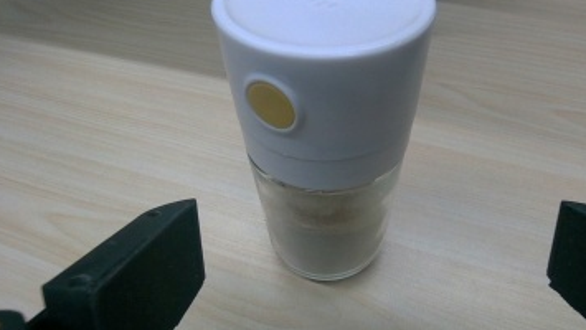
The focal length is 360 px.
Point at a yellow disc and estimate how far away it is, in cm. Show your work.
Location: (273, 106)
Opposite edges: (250, 84), (291, 125)
Size in pixels = sqrt((291 - 250)^2 + (125 - 84)^2) = 58 px
Real size: about 1.7 cm
Distance = focal length * real size / size in pixels = 360 * 1.7 / 58 = 10.6 cm
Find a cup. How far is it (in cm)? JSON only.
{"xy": [326, 47], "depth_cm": 9.8}
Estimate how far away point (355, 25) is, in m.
0.106
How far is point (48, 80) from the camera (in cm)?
33.3
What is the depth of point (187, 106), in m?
0.314
